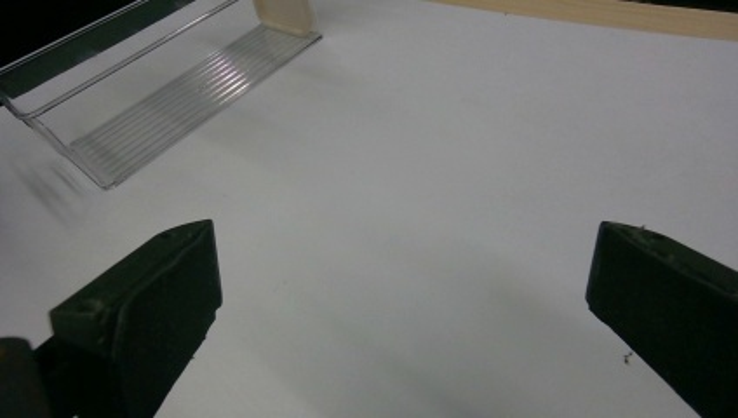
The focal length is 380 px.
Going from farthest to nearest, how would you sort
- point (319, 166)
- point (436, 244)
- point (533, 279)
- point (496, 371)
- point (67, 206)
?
point (67, 206), point (319, 166), point (436, 244), point (533, 279), point (496, 371)

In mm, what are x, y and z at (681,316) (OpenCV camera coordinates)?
(56, 19, 67)

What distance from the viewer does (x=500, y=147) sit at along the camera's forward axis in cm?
24.9

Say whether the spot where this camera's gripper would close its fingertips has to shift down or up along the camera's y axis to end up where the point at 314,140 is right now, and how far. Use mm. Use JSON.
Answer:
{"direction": "up", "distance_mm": 61}

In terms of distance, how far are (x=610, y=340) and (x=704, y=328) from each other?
0.388 ft

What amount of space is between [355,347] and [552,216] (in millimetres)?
128

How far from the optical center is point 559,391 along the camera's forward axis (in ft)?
0.510

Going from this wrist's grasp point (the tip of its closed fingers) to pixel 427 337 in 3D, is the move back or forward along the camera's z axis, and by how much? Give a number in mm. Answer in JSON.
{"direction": "forward", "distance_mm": 67}

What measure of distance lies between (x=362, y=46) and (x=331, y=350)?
0.945ft

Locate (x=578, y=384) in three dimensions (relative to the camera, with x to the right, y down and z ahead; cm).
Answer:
(8.8, 7.2, 15.6)

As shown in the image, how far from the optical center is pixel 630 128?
240mm

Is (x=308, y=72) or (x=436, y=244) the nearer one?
(x=436, y=244)

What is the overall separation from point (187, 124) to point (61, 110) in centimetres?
16.2

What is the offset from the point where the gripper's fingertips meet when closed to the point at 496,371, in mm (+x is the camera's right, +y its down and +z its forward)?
(48, 63, 52)

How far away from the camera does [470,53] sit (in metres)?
0.324

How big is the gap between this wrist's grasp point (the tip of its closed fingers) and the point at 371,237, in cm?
10.9

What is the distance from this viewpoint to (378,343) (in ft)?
0.594

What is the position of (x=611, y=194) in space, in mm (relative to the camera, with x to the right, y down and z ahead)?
(138, -9, 211)

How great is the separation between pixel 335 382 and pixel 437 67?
0.847 ft

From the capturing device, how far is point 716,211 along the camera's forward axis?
0.194 meters

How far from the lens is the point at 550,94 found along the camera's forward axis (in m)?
0.272

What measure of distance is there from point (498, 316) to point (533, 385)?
0.107 feet

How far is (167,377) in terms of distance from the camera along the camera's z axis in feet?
0.222

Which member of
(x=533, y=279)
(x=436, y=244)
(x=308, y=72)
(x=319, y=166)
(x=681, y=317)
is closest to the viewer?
(x=681, y=317)

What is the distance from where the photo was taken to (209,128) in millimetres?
318

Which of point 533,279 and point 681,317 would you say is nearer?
point 681,317

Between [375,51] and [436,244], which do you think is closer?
[436,244]
